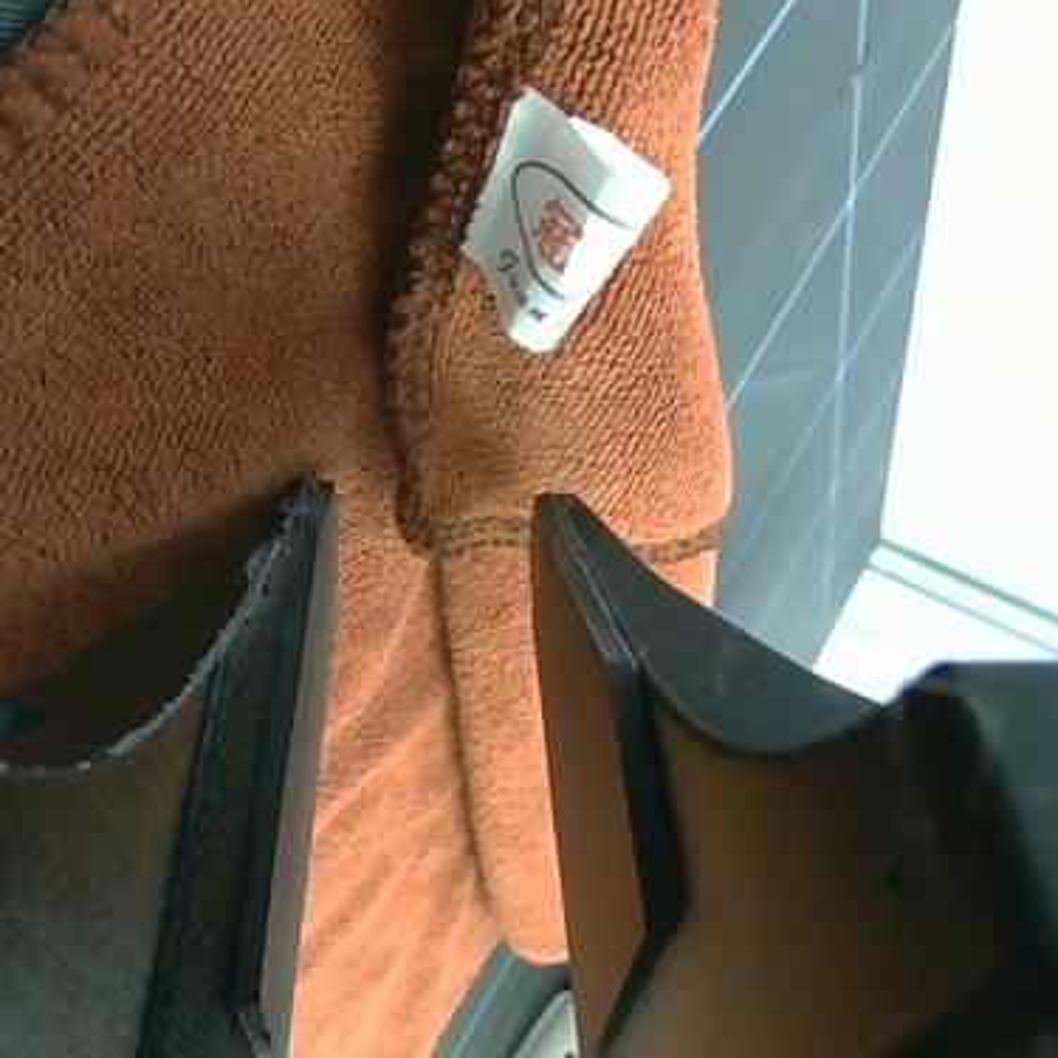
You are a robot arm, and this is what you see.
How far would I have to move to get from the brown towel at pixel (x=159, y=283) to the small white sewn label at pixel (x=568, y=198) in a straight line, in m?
Approx. 0.04 meters.
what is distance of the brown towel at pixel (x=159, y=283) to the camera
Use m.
Approx. 0.11 meters.
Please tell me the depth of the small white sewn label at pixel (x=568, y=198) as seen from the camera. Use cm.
Approx. 11 centimeters.
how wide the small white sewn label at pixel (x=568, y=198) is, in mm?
Approx. 17 millimeters.
